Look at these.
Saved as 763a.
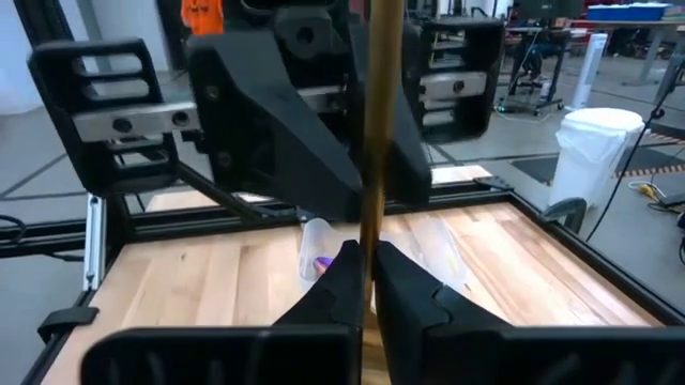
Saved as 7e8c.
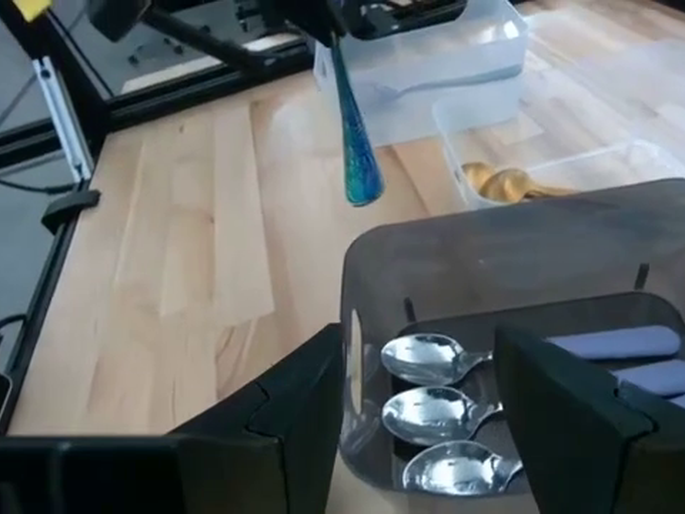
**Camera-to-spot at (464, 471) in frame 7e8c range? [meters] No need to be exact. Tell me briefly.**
Its depth is about 0.2 meters.

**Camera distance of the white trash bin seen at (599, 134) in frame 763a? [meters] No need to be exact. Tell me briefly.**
2.0 meters.

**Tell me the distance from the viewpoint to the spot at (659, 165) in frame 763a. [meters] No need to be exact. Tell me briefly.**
About 2.9 meters from the camera.

